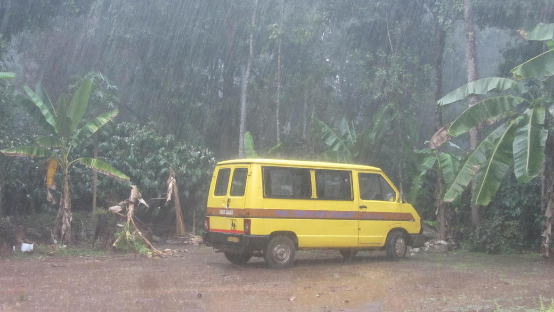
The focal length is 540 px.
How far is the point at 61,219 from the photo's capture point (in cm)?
1406

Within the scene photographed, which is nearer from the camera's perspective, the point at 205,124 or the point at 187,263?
the point at 187,263

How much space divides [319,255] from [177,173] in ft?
20.0

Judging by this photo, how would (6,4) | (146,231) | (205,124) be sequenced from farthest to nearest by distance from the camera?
1. (205,124)
2. (6,4)
3. (146,231)

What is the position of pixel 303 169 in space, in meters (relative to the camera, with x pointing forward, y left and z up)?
(10.51, -0.52, -0.27)

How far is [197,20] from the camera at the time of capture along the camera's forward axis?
21942 mm

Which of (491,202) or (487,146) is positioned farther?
(491,202)

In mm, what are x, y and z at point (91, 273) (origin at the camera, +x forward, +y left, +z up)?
(9991, 3419, -2159)

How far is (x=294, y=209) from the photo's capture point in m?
10.3

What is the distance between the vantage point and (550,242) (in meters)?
11.8

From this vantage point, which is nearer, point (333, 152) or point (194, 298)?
point (194, 298)

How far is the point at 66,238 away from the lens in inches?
544

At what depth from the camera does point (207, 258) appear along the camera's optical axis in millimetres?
12266

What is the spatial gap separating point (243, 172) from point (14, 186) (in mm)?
8934

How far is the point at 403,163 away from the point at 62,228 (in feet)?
34.6

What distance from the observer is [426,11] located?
2210 cm

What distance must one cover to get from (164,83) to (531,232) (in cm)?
1494

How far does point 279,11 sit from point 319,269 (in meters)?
14.0

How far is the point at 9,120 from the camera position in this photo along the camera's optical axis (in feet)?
50.6

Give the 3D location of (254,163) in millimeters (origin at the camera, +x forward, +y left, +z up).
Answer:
(9986, 422, -135)

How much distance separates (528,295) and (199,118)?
17.7m

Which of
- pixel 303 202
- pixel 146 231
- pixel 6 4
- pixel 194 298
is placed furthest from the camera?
pixel 6 4

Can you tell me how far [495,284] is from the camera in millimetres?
8982
